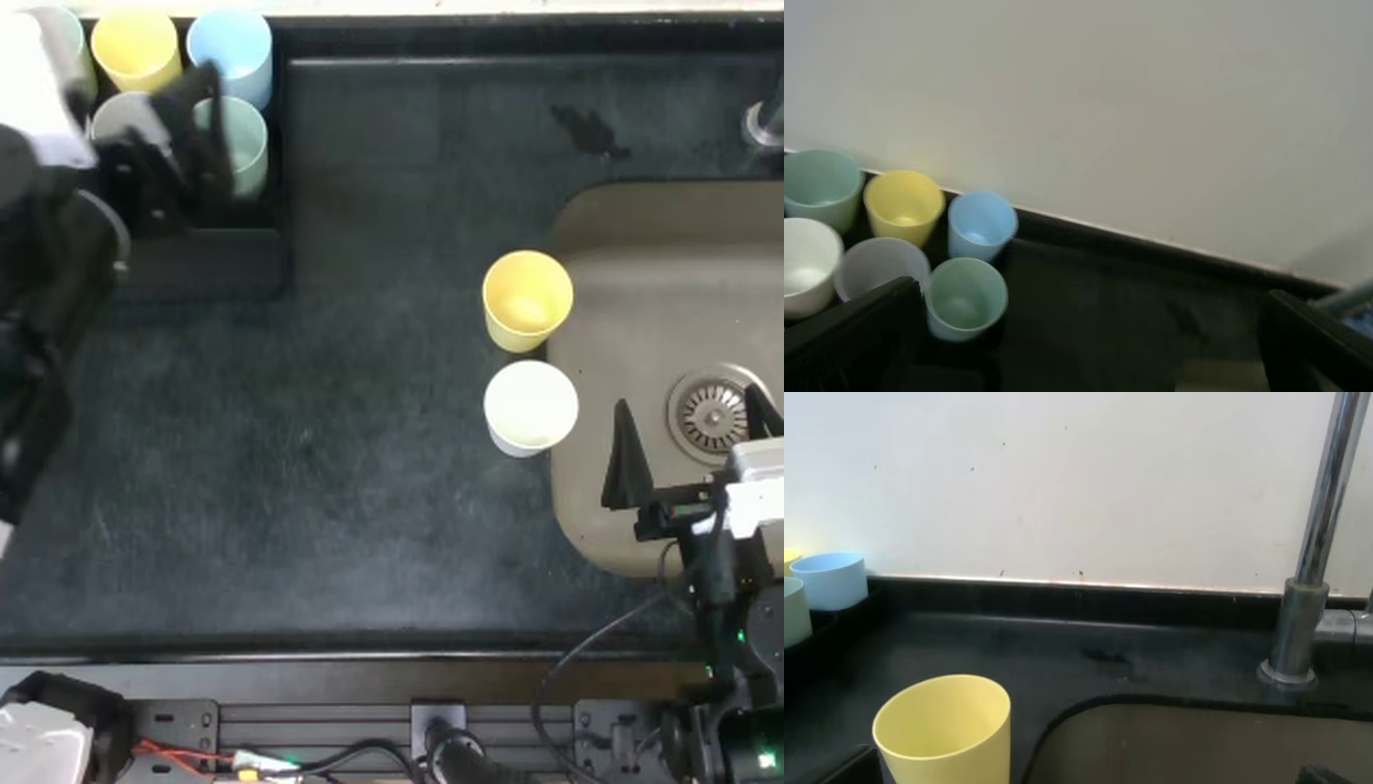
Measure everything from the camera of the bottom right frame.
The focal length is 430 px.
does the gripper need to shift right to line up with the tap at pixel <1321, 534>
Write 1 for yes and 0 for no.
1

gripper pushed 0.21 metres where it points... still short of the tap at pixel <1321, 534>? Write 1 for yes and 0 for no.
1

